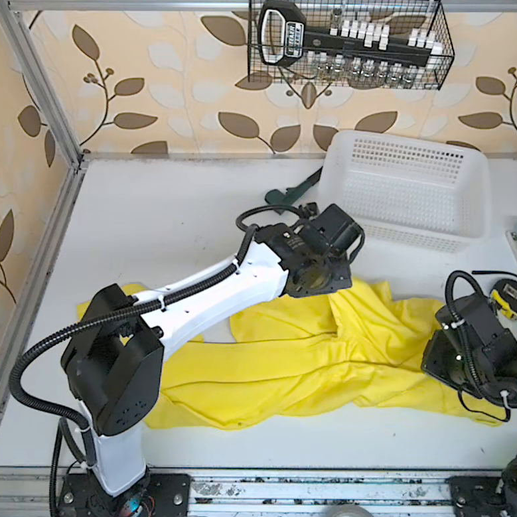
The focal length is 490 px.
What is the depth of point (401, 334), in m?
0.832
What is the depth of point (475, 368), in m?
0.640
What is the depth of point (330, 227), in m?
0.652
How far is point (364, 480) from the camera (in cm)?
78.4
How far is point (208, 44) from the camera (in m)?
1.023
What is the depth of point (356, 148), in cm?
116.1
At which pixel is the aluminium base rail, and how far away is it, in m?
(18, 516), 0.750 m
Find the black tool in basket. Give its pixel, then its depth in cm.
(285, 34), 86.2 cm
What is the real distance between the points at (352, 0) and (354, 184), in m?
0.425
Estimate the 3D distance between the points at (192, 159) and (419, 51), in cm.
62.8
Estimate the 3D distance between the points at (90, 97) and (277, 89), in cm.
43.2
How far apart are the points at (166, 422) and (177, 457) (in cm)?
6.8
